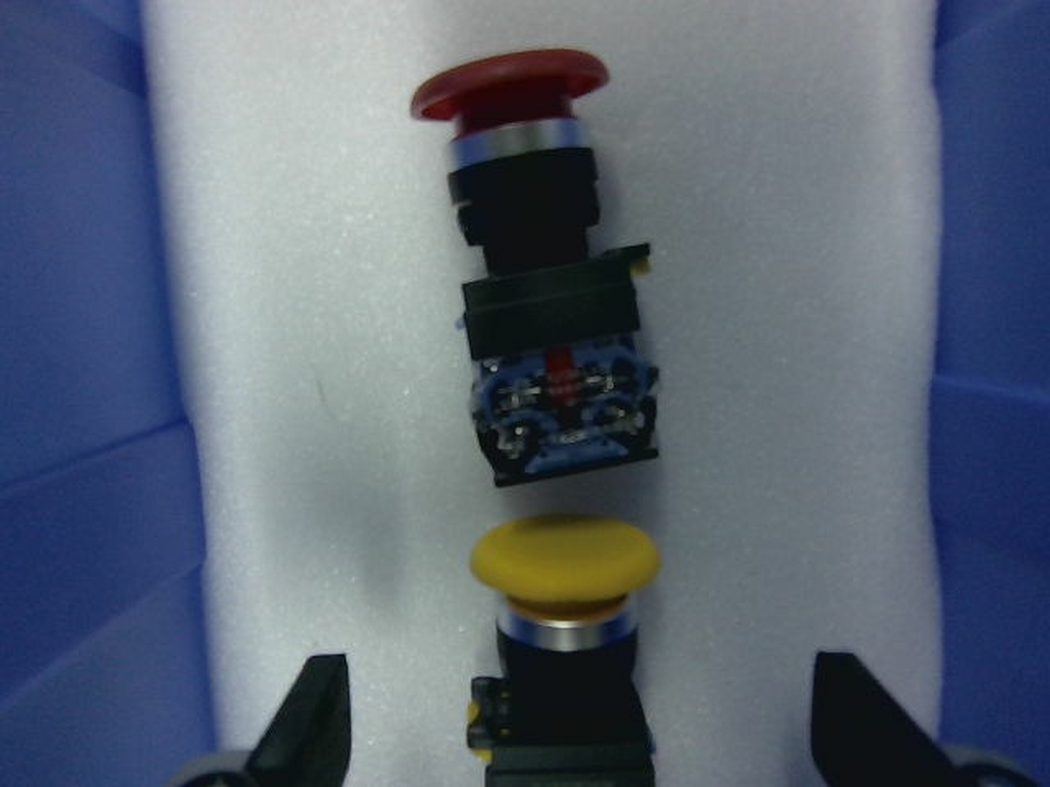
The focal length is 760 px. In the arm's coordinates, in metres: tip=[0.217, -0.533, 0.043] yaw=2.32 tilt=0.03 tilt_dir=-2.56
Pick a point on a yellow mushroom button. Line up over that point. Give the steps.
Yellow mushroom button: pixel (566, 566)
Where the gripper would land: (588, 669)
Error right in the image ≈ -0.004 m
Error up in the image ≈ 0.024 m
Image right, in the arm's axes = (cos(yaw), sin(yaw)) = (cos(2.32), sin(2.32)) = (-0.681, 0.732)
Image up, in the arm's axes = (-sin(yaw), cos(yaw)) = (-0.732, -0.681)
Move = error right × image right + error up × image up = -0.004 × (-0.681, 0.732) + 0.024 × (-0.732, -0.681) = (-0.015, -0.019) m
New position = tip + move = (0.217, -0.533) + (-0.015, -0.019) = (0.202, -0.552) m
Length of the move = √((-0.015)² + (-0.019)²) = 0.024 m
Lined up to begin with (within 0.02 m)? 0.024 ≥ 0.02, so no
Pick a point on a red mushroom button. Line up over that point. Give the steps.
Red mushroom button: pixel (509, 90)
Where the gripper would land: (588, 669)
Error right in the image ≈ -0.013 m
Error up in the image ≈ 0.113 m
Image right, in the arm's axes = (cos(yaw), sin(yaw)) = (cos(2.32), sin(2.32)) = (-0.681, 0.732)
Image up, in the arm's axes = (-sin(yaw), cos(yaw)) = (-0.732, -0.681)
Move = error right × image right + error up × image up = -0.013 × (-0.681, 0.732) + 0.113 × (-0.732, -0.681) = (-0.074, -0.086) m
New position = tip + move = (0.217, -0.533) + (-0.074, -0.086) = (0.143, -0.619) m
Length of the move = √((-0.074)² + (-0.086)²) = 0.113 m
Lined up to begin with (within 0.02 m)? 0.113 ≥ 0.02, so no
